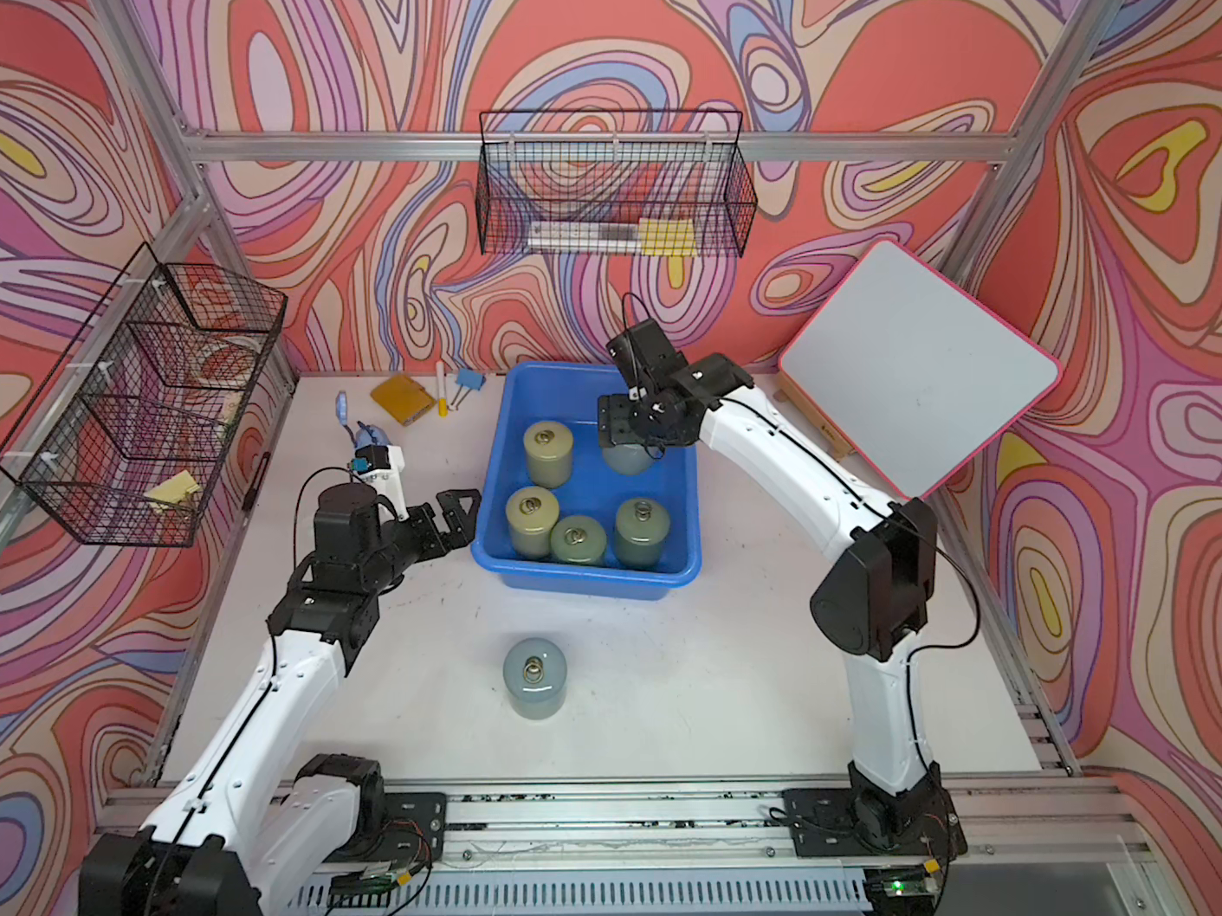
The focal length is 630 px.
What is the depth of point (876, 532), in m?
0.53
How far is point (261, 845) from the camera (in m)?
0.52
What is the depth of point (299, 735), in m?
0.51
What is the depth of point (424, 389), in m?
1.19
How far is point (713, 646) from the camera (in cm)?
89.5
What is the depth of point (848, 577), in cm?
51.7
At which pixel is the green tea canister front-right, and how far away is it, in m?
(643, 523), 0.914 m
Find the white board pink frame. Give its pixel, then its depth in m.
(923, 385), 0.975 m
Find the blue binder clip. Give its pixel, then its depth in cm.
(467, 380), 120.9 cm
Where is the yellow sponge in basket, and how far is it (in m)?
(180, 485), 0.728 m
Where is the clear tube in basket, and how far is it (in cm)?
(607, 235), 82.8 cm
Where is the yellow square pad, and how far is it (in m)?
(402, 396), 1.180 m
